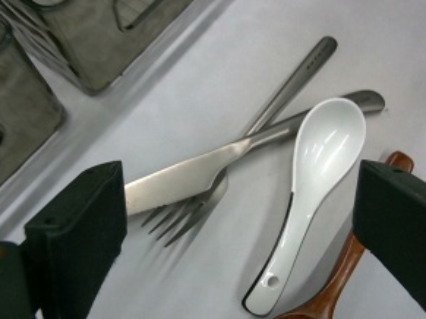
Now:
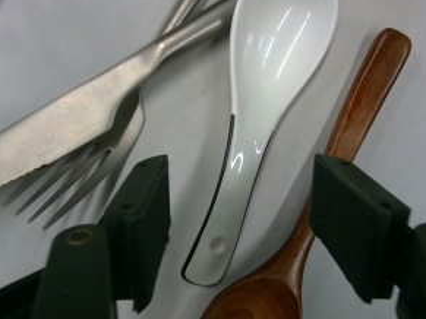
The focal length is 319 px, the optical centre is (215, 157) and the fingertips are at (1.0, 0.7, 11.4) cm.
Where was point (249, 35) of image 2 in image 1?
[307, 142]
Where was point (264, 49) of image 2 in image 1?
[315, 152]
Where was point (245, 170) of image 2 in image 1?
[297, 231]
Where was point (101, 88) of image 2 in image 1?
[208, 160]
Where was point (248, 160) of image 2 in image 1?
[299, 224]
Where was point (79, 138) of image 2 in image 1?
[190, 190]
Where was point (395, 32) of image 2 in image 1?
[403, 154]
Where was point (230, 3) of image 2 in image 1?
[293, 121]
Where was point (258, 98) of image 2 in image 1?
[309, 184]
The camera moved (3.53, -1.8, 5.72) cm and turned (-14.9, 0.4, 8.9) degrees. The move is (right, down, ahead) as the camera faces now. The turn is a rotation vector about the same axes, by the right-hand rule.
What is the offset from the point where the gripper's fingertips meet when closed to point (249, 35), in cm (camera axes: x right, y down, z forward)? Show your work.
Match in image 1: (307, 142)
Lens distortion: small
Without the rotation = (307, 142) rotated by (14.9, -0.4, -8.9) degrees = (299, 41)
Shift in x = 299 - 249 = 50 px
Pixels from centre = 299 - 215 = 84 px
Depth = (focal length · move right - pixels from centre · move ahead) / shift = (319 · 3.53 - 84 · 5.72) / 50 = (1126.07 - 480.48) / 50 = 645.59 / 50 = 12.9 cm
Right of the camera = (x - centre x) · depth / focal length = (249 - 215) · 12.9 / 319 = 1.4 cm
Down from the camera = (y - centre y) · depth / focal length = (35 - 157) · 12.9 / 319 = -4.9 cm
From the fingertips = (right, down, depth) - fingertips = (1.4, -4.9, 12.9) - (1.0, 0.7, 11.4) = (0.4, -5.6, 1.5) cm
Is that point where the fingertips would close? no
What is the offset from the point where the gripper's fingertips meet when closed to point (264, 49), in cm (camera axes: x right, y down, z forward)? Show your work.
Match in image 1: (315, 152)
Lens distortion: small
Without the rotation = (315, 152) rotated by (14.9, -0.4, -8.9) degrees = (308, 51)
Shift in x = 308 - 264 = 44 px
Pixels from centre = 308 - 215 = 93 px
Depth = (focal length · move right - pixels from centre · move ahead) / shift = (319 · 3.53 - 93 · 5.72) / 44 = (1126.07 - 531.96) / 44 = 594.11 / 44 = 13.5 cm
Right of the camera = (x - centre x) · depth / focal length = (264 - 215) · 13.5 / 319 = 2.1 cm
Down from the camera = (y - centre y) · depth / focal length = (49 - 157) · 13.5 / 319 = -4.6 cm
From the fingertips = (right, down, depth) - fingertips = (2.1, -4.6, 13.5) - (1.0, 0.7, 11.4) = (1.1, -5.3, 2.1) cm
Is that point where the fingertips would close? no
